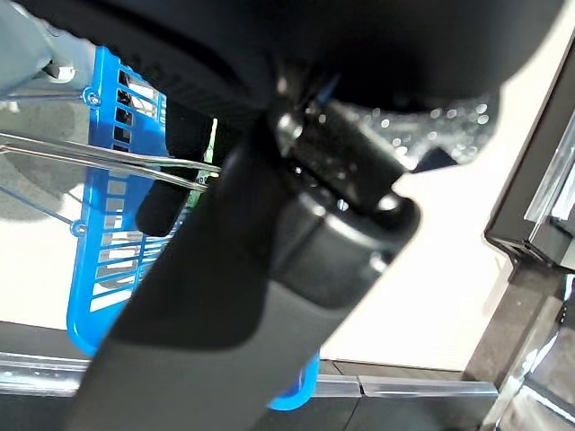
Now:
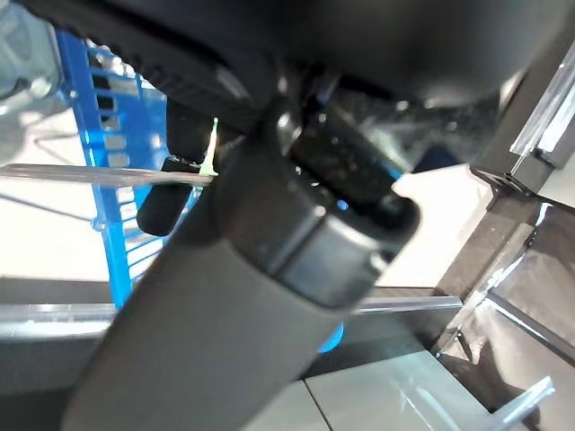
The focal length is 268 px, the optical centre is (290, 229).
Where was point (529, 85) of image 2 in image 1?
[532, 158]
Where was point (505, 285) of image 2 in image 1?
[543, 369]
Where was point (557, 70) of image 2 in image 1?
[557, 143]
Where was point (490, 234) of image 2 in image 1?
[517, 309]
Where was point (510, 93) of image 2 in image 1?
[514, 166]
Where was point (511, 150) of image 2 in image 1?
[526, 217]
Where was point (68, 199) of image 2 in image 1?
hidden
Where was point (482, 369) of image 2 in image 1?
out of view
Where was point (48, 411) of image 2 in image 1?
out of view
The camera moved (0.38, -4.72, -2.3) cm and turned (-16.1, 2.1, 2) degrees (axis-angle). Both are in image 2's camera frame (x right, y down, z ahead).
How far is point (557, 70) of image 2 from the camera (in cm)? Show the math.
Same point in image 1: (557, 143)
Lens distortion: too large to triangulate
Depth by eye ≈ 75.5 cm
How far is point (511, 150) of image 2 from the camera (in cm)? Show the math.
Same point in image 1: (526, 217)
Lens distortion: small
With the camera's turn undone = (526, 217) rotated by (16.1, -2.1, -2) degrees = (520, 132)
Disparity in y = 132 − 150 = -18 px
Pixels from centre = 132 − 229 = -97 px
Depth = (focal length × move down − pixels from centre × move ahead) ÷ disparity = (268 × (-4.72) − (-97) × (-2.3)) ÷ (-18) = (-1264.96 − 223.1) ÷ (-18) = -1488.06 ÷ (-18) = 82.7 cm
